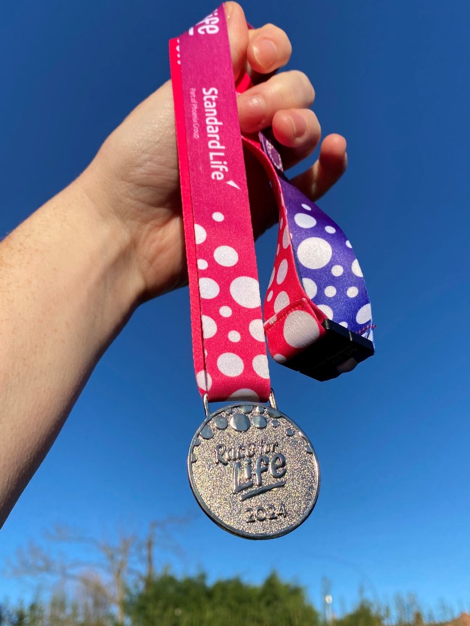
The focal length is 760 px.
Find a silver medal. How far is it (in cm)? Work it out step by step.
Position in the image: (253, 470)
Edges: (206, 397), (292, 529)
Apparent span = √((292 − 206)² + (529 − 397)²) = 158 px
Actual span ≈ 5.8 cm
Distance = focal length × actual span / apparent span = 760 × 5.8 / 158 = 27.9 cm
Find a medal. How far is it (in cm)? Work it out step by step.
Position in the image: (226, 302)
Edges: (222, 5), (279, 535)
Apparent span = √((279 − 222)² + (535 − 5)²) = 533 px
Actual span ≈ 22.3 cm
Distance = focal length × actual span / apparent span = 760 × 22.3 / 533 = 31.8 cm
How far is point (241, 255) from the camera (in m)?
0.327
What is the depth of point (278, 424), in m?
0.289
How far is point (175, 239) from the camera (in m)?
0.424
